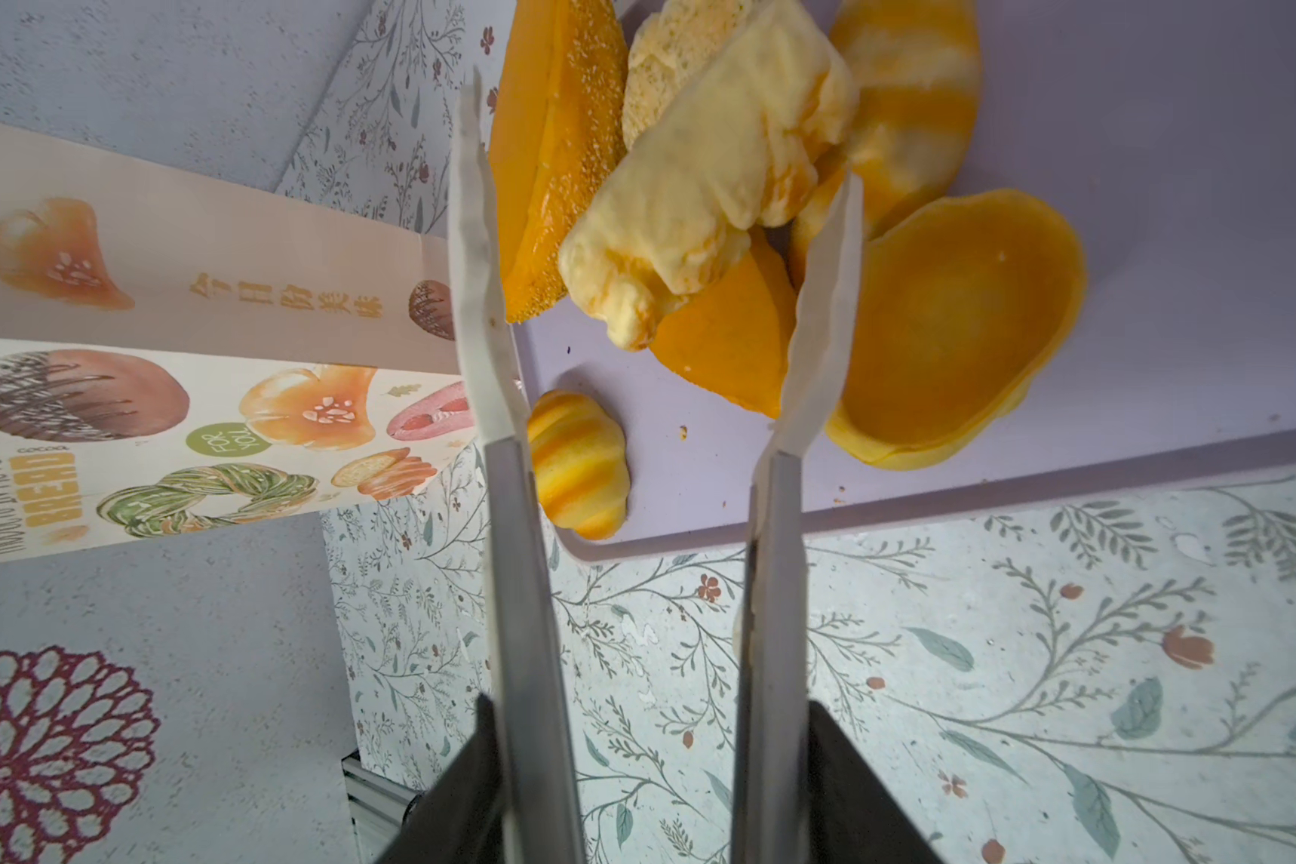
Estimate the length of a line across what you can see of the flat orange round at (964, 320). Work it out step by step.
True span ≈ 8.3 cm
Opposite edges: (931, 465), (994, 191)
Span in the image = √((994 − 931)² + (465 − 191)²) = 281 px
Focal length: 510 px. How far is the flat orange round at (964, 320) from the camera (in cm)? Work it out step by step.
Depth = focal length × true span ÷ span in the image = 510 × 8.3 ÷ 281 = 15.1 cm
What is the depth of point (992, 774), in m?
0.205
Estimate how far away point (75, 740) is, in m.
0.517
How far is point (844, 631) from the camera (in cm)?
23.8
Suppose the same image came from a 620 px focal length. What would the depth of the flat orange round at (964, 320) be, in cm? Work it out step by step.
Depth = focal length × true span ÷ span in the image = 620 × 8.3 ÷ 281 = 18.3 cm
